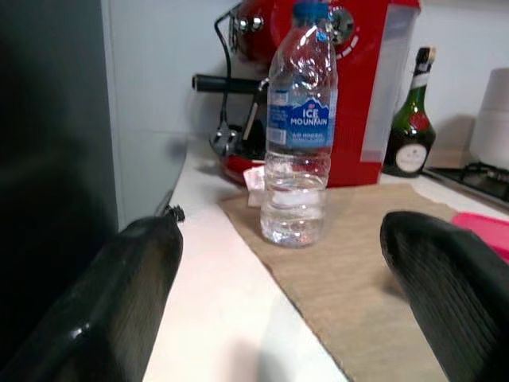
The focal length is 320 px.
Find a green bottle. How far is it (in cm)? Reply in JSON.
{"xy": [411, 119], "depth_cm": 61.1}
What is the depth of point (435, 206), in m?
0.474
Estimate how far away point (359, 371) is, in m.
0.178
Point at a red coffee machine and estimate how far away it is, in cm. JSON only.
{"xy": [374, 88], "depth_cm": 45.8}
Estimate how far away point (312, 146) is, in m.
0.279
